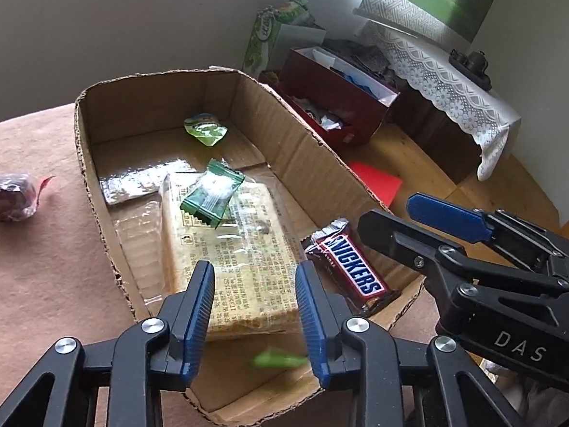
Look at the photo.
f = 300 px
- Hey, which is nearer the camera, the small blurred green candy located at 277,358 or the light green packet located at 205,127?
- The small blurred green candy
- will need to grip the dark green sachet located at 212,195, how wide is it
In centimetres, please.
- About 2.3 centimetres
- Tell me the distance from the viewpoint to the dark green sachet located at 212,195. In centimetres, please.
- About 17.7 centimetres
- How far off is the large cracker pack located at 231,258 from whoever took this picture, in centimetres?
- About 16.0 centimetres
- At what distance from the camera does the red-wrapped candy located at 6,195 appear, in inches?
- About 6.2 inches
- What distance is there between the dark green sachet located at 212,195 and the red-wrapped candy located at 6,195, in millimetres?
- About 152 millimetres
